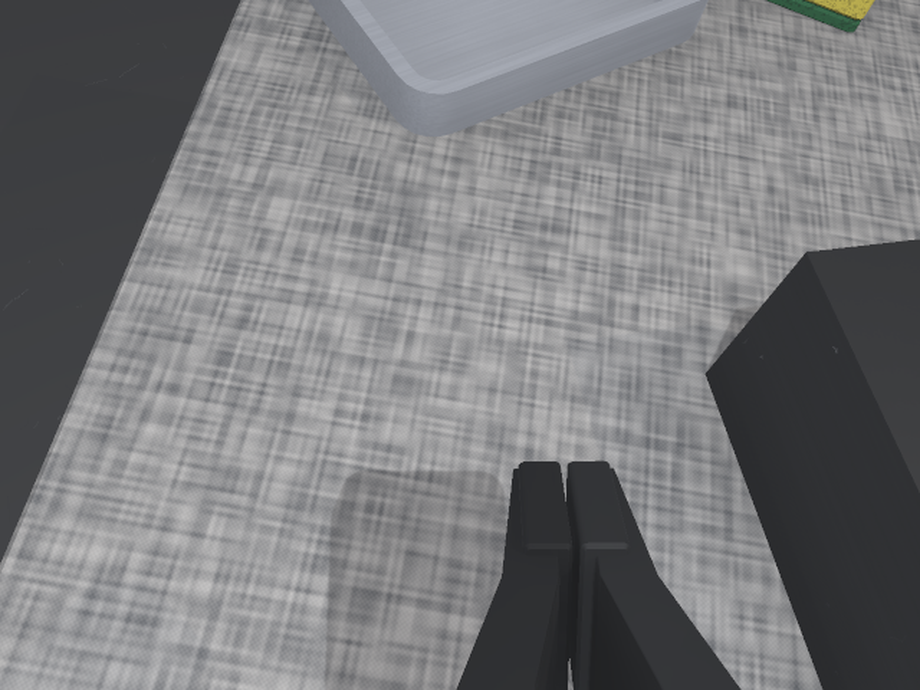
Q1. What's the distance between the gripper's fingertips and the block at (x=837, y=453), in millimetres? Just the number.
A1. 112

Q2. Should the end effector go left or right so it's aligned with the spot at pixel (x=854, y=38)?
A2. right

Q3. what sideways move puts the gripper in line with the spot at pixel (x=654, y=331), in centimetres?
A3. right 4.5

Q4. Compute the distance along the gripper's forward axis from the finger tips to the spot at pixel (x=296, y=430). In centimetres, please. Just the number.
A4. 10.7

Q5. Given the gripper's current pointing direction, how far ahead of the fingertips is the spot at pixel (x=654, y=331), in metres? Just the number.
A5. 0.150

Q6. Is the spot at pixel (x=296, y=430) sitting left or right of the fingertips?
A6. left

